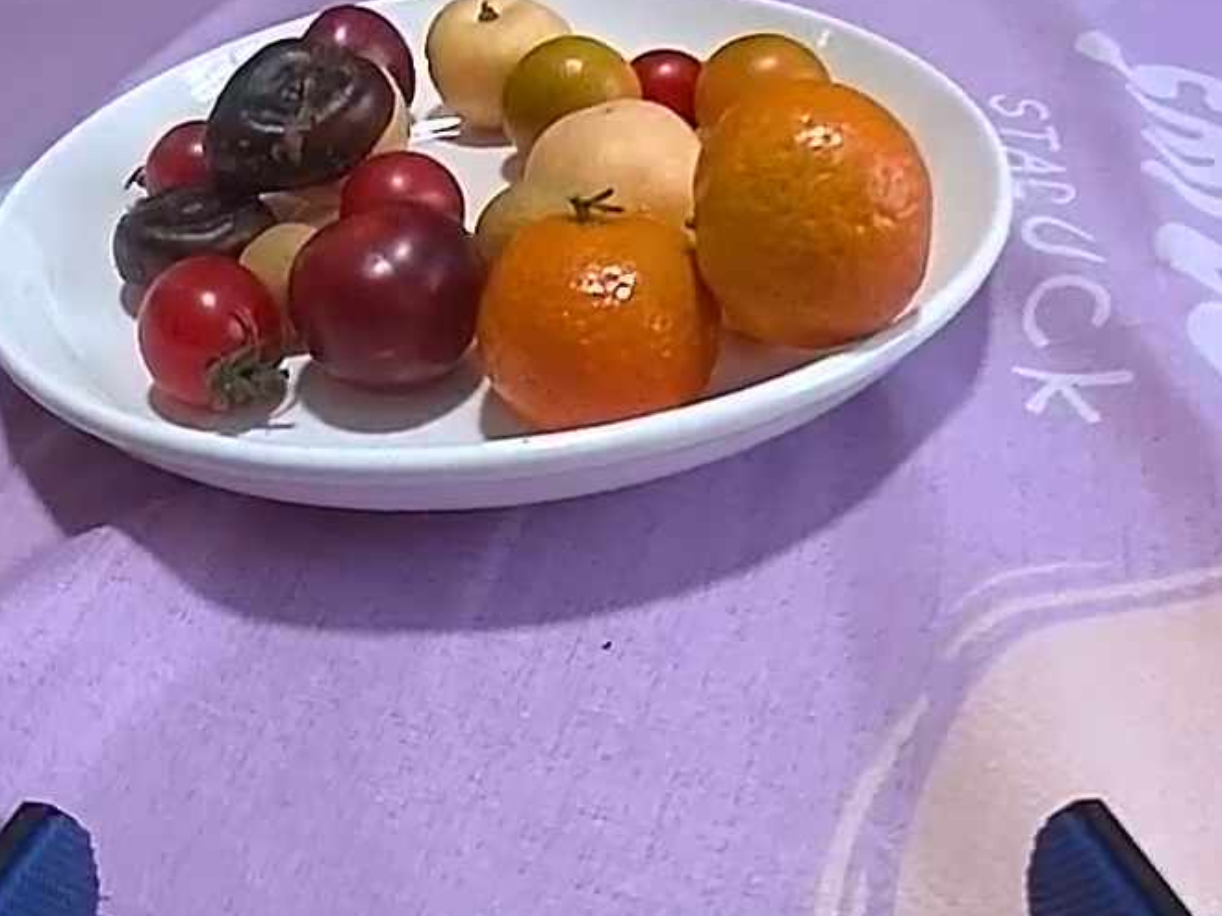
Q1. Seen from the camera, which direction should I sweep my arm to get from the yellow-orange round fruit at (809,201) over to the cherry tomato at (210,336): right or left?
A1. left

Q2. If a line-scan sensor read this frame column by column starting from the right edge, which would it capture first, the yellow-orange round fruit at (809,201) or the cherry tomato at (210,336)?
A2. the yellow-orange round fruit

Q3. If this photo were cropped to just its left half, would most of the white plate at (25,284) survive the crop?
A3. yes

